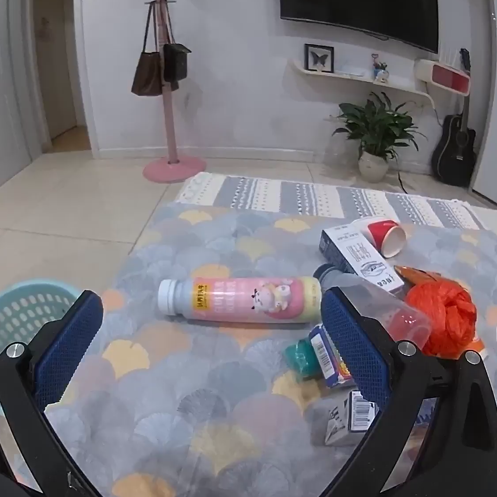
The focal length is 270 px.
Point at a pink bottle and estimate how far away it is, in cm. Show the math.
Pixel: (264, 299)
Edges: (239, 278), (239, 322)
Size in pixels = 322 − 278 = 44 px
Actual size ≈ 4.5 cm
Depth = focal length × actual size / size in pixels = 270 × 4.5 / 44 = 27.6 cm
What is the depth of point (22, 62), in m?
1.645
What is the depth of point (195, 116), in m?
1.634
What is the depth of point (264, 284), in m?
0.265
